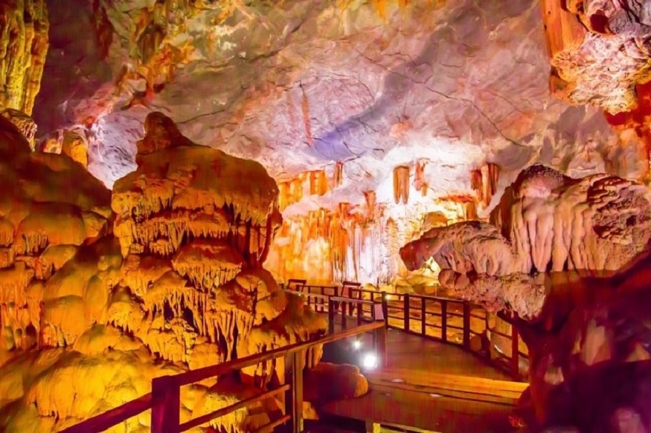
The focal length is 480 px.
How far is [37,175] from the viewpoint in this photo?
674 cm

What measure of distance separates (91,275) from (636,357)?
5.83 m

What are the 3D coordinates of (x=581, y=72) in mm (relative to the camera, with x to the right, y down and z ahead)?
(2823, -1593, 5324)

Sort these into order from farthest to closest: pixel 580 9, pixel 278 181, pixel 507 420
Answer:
pixel 278 181 → pixel 507 420 → pixel 580 9

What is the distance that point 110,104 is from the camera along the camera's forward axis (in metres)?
11.8

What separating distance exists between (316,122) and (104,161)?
19.6ft

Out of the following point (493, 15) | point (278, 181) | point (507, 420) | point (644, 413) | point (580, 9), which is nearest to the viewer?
point (644, 413)

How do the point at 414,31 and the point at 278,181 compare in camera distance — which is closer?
the point at 414,31

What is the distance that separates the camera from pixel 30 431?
5535 mm

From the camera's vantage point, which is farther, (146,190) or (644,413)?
(146,190)

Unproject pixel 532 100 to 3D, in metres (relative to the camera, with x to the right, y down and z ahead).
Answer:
(4.29, -2.41, 10.01)

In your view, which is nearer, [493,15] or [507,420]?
[507,420]

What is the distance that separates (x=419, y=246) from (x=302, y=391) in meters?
1.96

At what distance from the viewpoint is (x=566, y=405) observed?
299cm

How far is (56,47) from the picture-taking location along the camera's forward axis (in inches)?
418

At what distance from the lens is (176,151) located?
6266mm

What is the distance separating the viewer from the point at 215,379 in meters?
5.57

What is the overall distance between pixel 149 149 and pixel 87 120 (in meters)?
6.62

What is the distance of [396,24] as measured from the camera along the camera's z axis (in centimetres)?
877

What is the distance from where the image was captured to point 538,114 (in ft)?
34.1

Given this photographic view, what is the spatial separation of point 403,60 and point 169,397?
27.0ft

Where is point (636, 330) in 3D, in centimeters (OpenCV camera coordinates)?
(175, 64, 271)

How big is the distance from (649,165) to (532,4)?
4.29 metres
